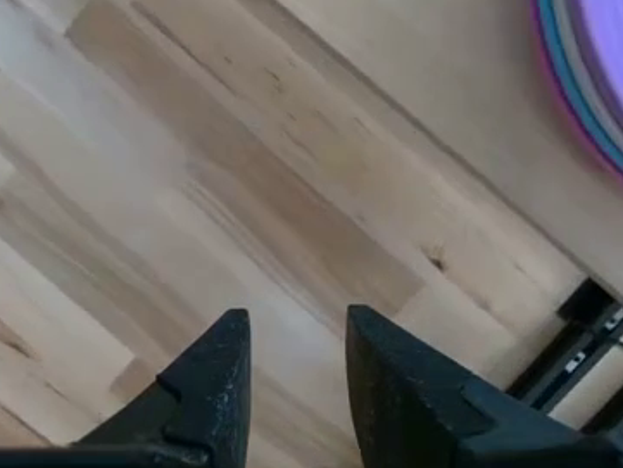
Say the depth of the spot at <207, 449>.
approximately 5.6 centimeters
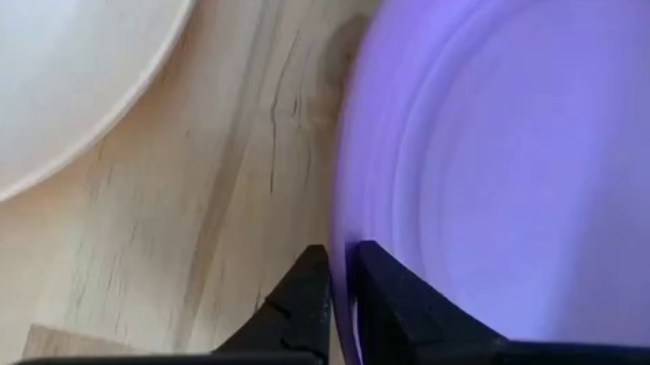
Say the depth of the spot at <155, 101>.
approximately 12.5 centimeters
